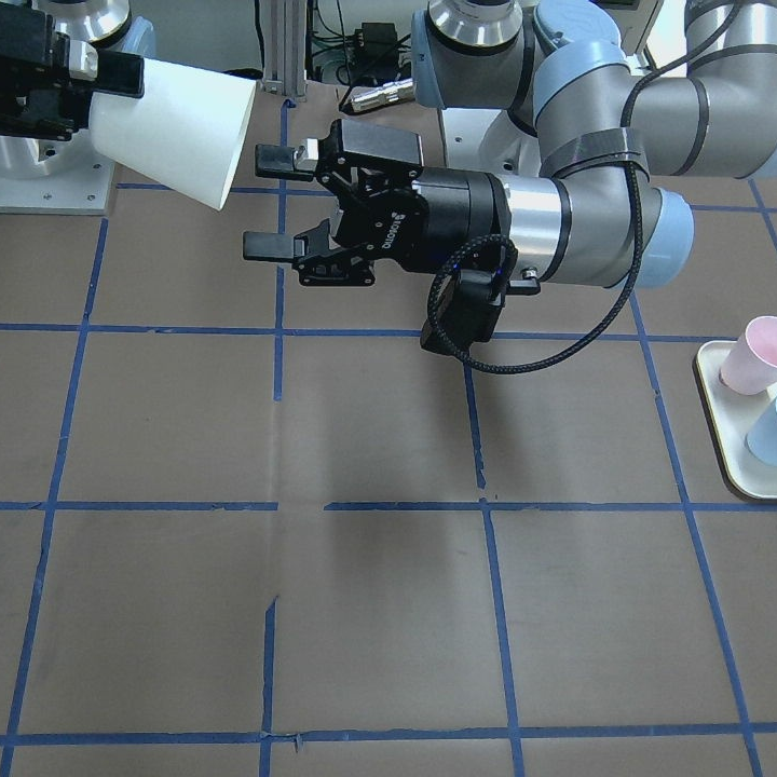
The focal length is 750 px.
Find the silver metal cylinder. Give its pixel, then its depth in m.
(390, 93), 1.179 m
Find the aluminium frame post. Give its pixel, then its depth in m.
(284, 19), 1.085 m
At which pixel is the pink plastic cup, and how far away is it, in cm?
(769, 349), 93.9 cm
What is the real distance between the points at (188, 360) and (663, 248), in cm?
58.5
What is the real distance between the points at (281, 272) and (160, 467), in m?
0.316
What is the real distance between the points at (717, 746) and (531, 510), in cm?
29.0
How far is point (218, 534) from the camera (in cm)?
83.4
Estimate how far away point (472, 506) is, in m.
0.864
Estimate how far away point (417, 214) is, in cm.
51.5
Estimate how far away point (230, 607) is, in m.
0.798
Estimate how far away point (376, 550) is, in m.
0.830
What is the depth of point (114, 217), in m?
1.049
